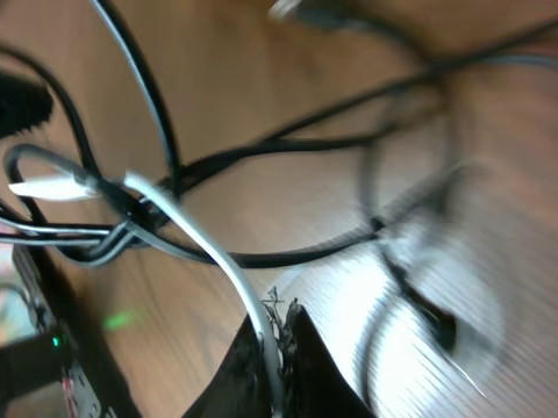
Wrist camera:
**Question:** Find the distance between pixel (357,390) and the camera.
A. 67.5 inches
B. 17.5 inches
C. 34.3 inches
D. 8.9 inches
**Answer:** D

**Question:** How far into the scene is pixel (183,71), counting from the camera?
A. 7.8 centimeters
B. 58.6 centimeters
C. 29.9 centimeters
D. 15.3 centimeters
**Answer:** C

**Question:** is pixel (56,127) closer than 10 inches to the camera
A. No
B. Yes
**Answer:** A

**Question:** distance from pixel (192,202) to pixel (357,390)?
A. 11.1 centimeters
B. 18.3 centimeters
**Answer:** B

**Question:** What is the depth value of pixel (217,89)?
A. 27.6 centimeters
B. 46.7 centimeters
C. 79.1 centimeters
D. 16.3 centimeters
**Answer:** A

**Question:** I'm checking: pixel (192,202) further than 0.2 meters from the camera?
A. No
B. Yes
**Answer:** B

